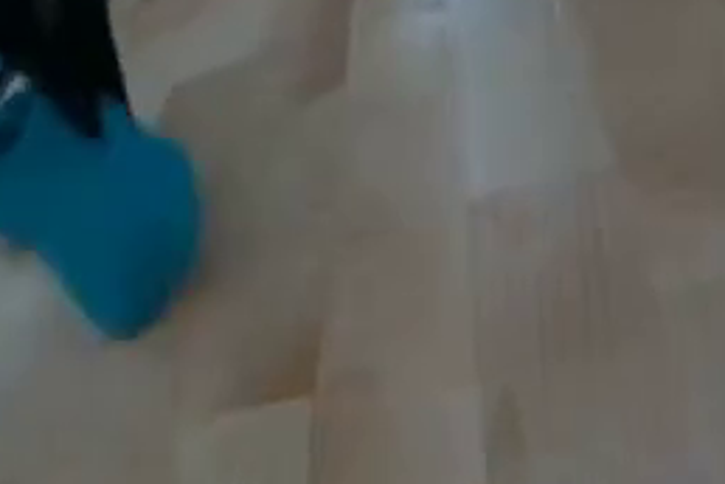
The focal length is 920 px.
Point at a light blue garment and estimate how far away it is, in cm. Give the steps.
Position in the image: (88, 201)
Edges: (37, 251), (142, 130)
Apparent size = √((142 - 37)² + (251 - 130)²) = 160 px
Physical size ≈ 5.5 cm
Depth = focal length × physical size / apparent size = 920 × 5.5 / 160 = 31.6 cm
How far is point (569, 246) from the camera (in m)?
0.242
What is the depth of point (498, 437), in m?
0.209
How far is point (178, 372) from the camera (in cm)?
27.3
